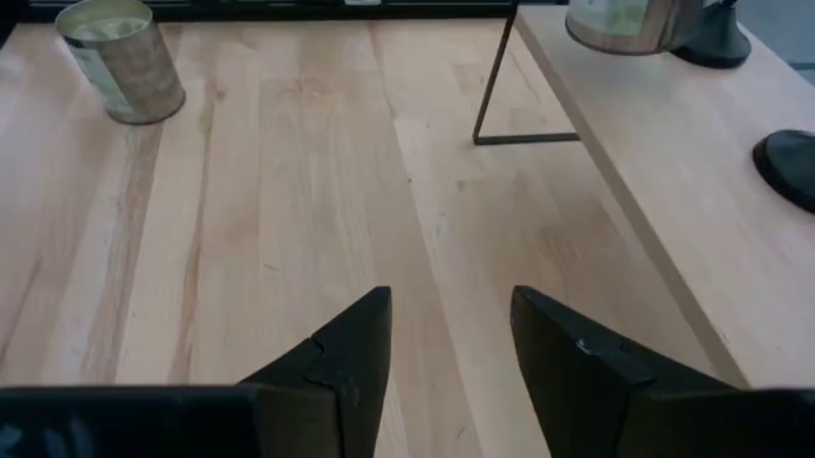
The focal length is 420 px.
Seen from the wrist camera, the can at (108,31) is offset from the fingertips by 0.28 metres left.
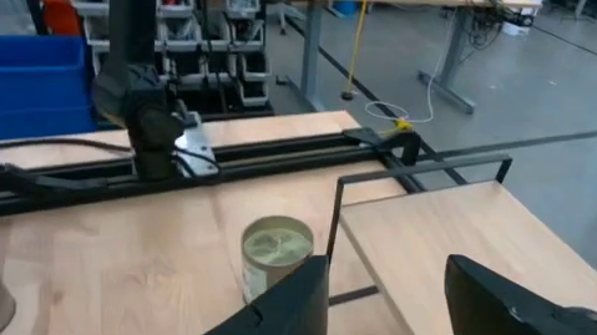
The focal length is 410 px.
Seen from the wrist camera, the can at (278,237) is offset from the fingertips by 0.08 metres left.
